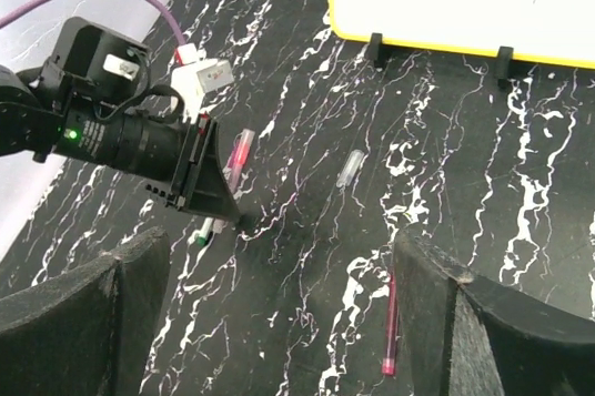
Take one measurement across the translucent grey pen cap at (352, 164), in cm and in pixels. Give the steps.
Real size: about 4.2 cm
Edge pixels: (342, 186), (359, 151)
Size in the image = sqrt((359 - 342)^2 + (186 - 151)^2) = 39 px
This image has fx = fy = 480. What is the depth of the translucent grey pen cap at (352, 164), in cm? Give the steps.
Depth = focal length * real size / size in the image = 480 * 4.2 / 39 = 51.7 cm
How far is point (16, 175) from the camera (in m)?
0.77
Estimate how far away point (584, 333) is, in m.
0.07
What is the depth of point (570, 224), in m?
0.39
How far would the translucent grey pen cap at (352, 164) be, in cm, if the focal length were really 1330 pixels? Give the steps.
Depth = focal length * real size / size in the image = 1330 * 4.2 / 39 = 143.2 cm
